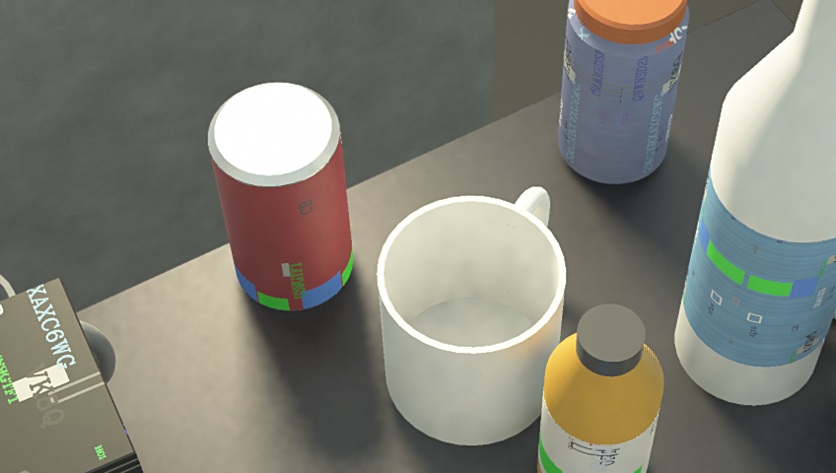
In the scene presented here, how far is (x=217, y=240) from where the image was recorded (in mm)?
1491

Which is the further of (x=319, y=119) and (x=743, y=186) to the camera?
(x=319, y=119)

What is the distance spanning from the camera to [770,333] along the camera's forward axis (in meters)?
0.76

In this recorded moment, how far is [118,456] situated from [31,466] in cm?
3.6

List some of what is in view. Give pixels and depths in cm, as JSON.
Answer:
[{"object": "bottle", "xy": [600, 397], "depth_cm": 70.3}]

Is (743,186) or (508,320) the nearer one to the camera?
(743,186)

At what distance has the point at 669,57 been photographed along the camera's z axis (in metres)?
0.82

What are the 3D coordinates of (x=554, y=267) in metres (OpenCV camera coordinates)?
(0.068, 0.015, 0.777)

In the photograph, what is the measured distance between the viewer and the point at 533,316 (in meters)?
0.84

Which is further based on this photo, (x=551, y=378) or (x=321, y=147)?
(x=321, y=147)

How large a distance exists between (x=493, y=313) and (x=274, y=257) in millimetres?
125

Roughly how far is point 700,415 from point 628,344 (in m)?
0.15

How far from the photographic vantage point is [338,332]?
2.802ft

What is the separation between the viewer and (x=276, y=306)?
0.86 m

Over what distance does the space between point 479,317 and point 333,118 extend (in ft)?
0.47

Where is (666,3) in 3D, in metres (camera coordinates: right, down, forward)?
(0.127, -0.119, 0.804)

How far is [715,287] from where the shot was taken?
0.76 meters

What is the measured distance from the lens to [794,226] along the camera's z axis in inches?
27.16
